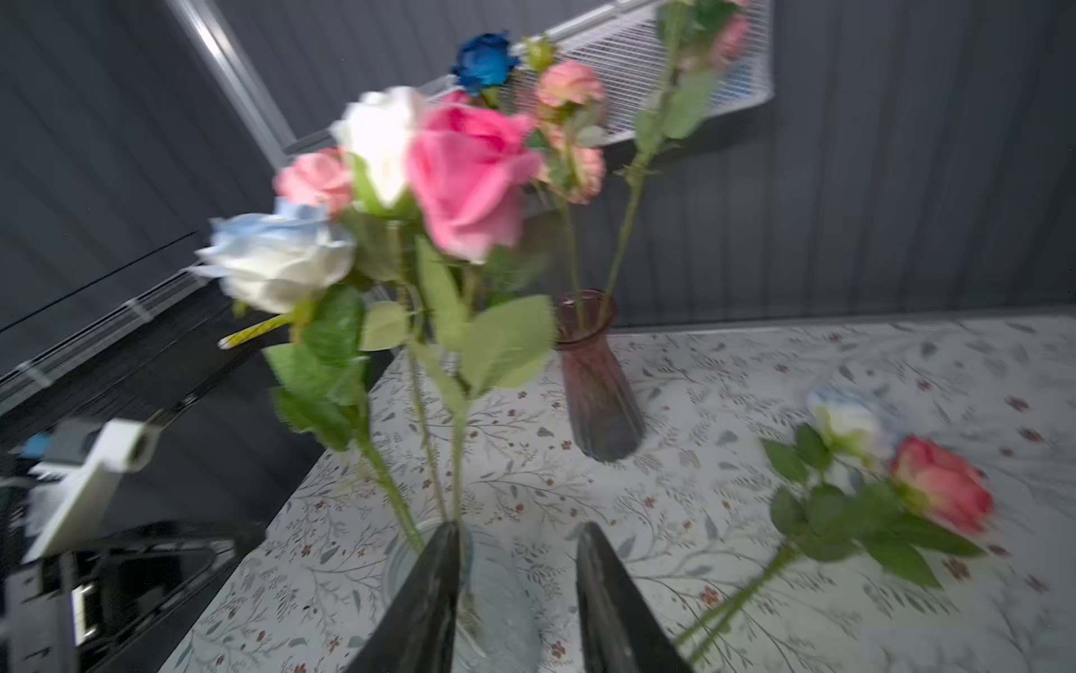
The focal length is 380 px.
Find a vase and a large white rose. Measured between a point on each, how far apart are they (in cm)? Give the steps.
Vase: pixel (603, 410), depth ≈ 47.5 cm
Large white rose: pixel (274, 258), depth ≈ 19.5 cm
Difference across the image ≈ 26.7 cm
Depth difference = 47.5 − 19.5 = 28.0 cm
Straight-line distance = √(difference across the image² + depth difference²) = √(26.7² + 28.0²) = 38.7 cm
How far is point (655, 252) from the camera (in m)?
0.644
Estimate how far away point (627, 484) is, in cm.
49.7
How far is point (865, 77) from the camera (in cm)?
42.8
